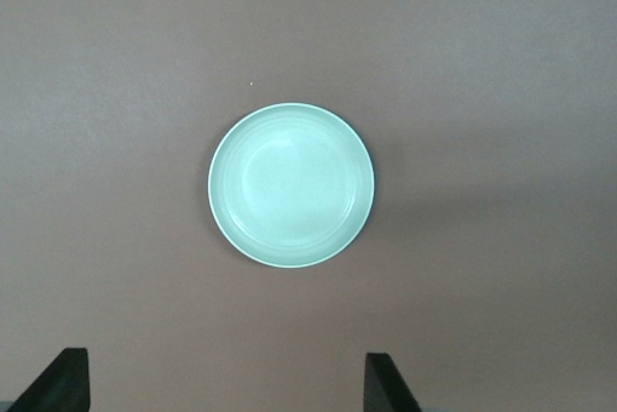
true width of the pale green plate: 182 millimetres.
